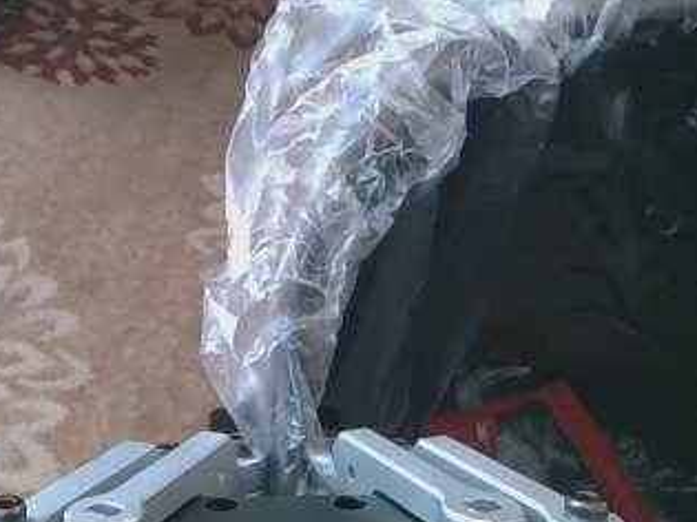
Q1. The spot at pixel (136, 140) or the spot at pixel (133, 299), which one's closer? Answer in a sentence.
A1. The nearer one is the spot at pixel (133, 299).

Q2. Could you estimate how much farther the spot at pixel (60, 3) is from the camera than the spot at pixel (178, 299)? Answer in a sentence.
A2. My estimate is 331 millimeters.

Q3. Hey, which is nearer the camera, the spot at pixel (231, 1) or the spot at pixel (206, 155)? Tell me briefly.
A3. Should be the spot at pixel (206, 155).

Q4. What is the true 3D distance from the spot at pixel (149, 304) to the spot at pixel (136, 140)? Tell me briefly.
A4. ~249 millimeters

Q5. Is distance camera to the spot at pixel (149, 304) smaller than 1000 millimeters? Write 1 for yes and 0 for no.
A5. 1

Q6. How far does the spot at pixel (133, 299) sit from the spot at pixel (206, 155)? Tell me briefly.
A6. approx 241 millimeters

